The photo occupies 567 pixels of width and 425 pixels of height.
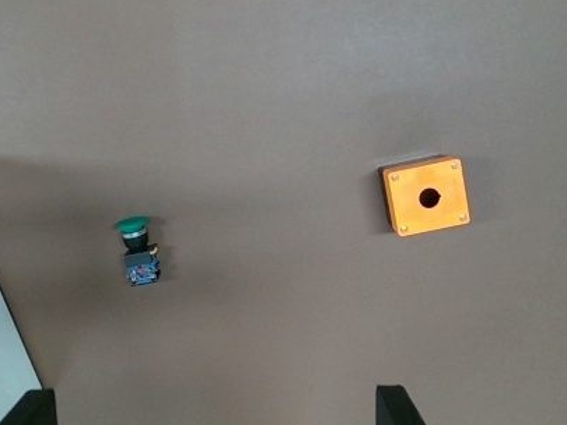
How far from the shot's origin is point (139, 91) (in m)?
0.620

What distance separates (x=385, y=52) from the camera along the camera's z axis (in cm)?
61.2

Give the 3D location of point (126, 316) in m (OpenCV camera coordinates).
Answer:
(-0.198, 0.132, 0.677)

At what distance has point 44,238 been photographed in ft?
2.149

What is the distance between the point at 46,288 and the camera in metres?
0.668

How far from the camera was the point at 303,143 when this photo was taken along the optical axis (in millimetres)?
632

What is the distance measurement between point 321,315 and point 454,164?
0.242 metres

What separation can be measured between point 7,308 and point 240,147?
36.0cm

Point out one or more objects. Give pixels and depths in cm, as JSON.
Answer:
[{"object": "button", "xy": [136, 250], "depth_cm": 63.8}]

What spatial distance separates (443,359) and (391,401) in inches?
23.08

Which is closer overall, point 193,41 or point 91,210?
point 193,41

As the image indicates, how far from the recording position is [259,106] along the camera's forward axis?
62.4cm

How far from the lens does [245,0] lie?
60.0 cm

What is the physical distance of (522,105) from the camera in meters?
0.623

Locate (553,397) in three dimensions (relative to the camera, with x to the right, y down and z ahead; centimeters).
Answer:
(33.7, 23.1, 69.7)

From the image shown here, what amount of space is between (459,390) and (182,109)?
48.8 centimetres

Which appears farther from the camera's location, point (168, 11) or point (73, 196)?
point (73, 196)

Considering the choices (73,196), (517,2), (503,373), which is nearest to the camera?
(517,2)
